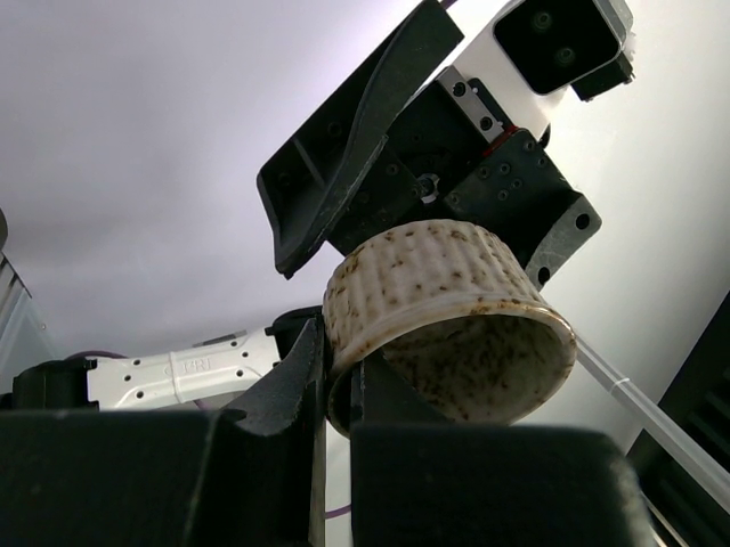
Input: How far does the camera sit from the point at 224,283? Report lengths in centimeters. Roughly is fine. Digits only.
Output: 79
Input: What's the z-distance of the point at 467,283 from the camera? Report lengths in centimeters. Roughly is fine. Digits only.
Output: 10
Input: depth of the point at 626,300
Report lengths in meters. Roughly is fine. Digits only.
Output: 1.36
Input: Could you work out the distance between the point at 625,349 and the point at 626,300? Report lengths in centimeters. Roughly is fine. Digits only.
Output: 29
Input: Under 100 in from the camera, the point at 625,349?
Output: yes
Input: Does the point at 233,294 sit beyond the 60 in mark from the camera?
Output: no
